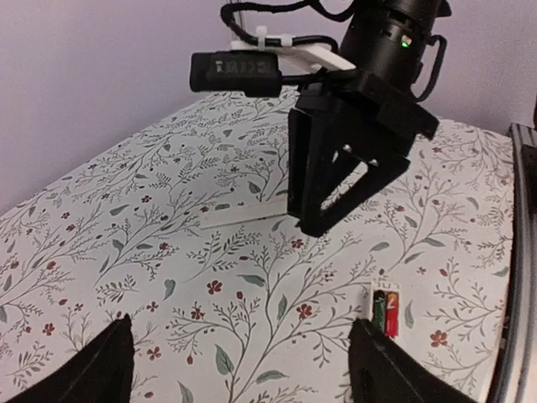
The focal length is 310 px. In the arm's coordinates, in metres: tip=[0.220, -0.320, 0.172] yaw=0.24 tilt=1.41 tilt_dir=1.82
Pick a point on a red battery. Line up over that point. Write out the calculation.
Red battery: at (393, 302)
Where the gripper would land: below the picture
Offset right in the picture ≈ 0.118 m
Offset up in the picture ≈ 0.088 m
Picture right, in the arm's axes = (cos(yaw), sin(yaw)) = (cos(0.24), sin(0.24)) = (0.971, 0.238)
Picture up, in the arm's axes = (-sin(yaw), cos(yaw)) = (-0.238, 0.971)
Move = offset right * picture right + offset up * picture up = 0.118 * (0.971, 0.238) + 0.088 * (-0.238, 0.971) = (0.094, 0.114) m
New position = tip + move = (0.220, -0.320) + (0.094, 0.114) = (0.314, -0.206) m
Length of the move = sqrt(0.094^2 + 0.114^2) = 0.148 m
Lined up already (within 0.02 m)? 0.148 >= 0.02, so no
